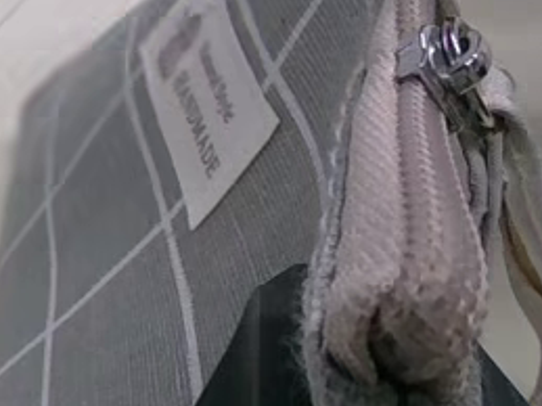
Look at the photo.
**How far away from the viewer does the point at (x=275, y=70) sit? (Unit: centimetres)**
13.9 cm

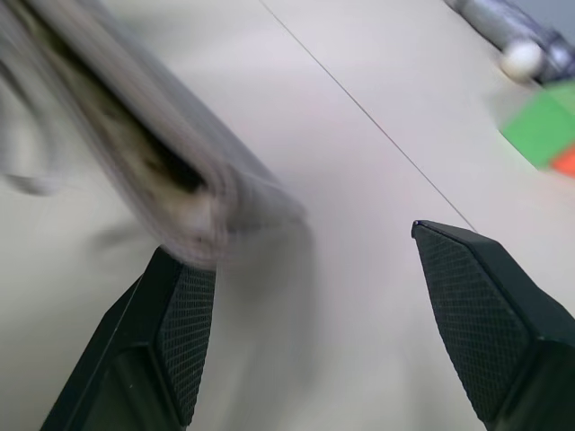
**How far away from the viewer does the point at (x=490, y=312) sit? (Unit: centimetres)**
6.6 cm

